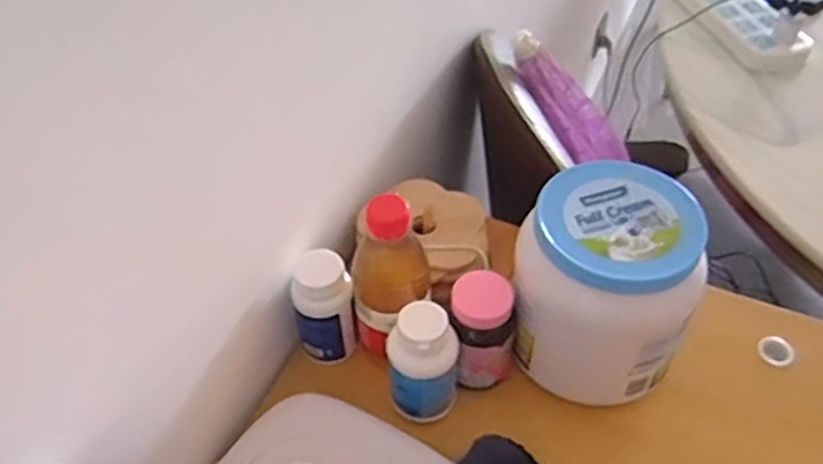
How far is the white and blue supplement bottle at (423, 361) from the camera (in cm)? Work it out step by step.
Opposite edges: (422, 300), (422, 423)
True span ~ 9.5 cm
Apparent span = 423 - 300 = 123 px
Focal length ~ 730 px
Depth = focal length * true span / apparent span = 730 * 9.5 / 123 = 56.4 cm
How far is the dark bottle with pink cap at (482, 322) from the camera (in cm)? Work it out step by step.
Opposite edges: (482, 269), (482, 388)
True span ~ 9.6 cm
Apparent span = 388 - 269 = 119 px
Depth = focal length * true span / apparent span = 730 * 9.6 / 119 = 58.9 cm
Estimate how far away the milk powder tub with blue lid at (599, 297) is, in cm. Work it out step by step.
Opposite edges: (611, 161), (611, 405)
True span ~ 19.6 cm
Apparent span = 405 - 161 = 244 px
Depth = focal length * true span / apparent span = 730 * 19.6 / 244 = 58.6 cm
